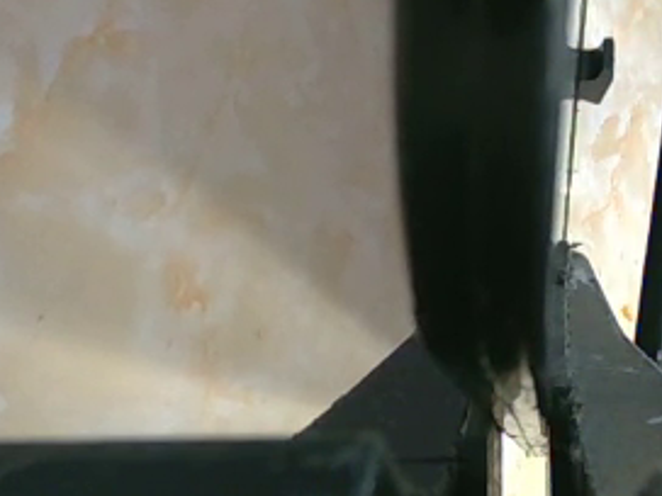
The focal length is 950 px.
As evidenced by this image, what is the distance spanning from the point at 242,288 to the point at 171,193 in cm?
3.1

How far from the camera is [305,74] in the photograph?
27.2 cm

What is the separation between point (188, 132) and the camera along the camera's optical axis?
0.245m

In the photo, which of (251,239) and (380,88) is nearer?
(251,239)

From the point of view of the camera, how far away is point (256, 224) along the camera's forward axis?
0.843 ft

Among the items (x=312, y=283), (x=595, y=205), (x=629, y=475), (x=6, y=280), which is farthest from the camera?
(x=595, y=205)

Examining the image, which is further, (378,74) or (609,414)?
(378,74)

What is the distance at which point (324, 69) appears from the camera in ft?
0.909

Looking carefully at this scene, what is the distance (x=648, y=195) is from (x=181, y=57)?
239 millimetres

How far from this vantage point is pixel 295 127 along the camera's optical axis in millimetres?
268

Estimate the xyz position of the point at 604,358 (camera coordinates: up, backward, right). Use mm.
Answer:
(-12, -100, 29)

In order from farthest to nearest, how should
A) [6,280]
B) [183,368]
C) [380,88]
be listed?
[380,88], [183,368], [6,280]

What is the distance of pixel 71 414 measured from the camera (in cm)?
22.0

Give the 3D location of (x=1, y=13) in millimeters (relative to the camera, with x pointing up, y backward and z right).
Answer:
(51, -215, -69)

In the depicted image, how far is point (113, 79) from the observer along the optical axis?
23.1 centimetres

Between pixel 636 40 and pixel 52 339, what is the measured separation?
0.296 m

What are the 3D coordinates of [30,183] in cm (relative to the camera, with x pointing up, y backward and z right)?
(1.4, -21.7, -6.3)

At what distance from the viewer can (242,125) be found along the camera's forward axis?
256 millimetres

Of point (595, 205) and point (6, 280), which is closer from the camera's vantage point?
point (6, 280)

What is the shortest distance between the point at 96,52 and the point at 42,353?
68 millimetres

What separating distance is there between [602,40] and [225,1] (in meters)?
0.194

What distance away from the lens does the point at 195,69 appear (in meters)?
0.247
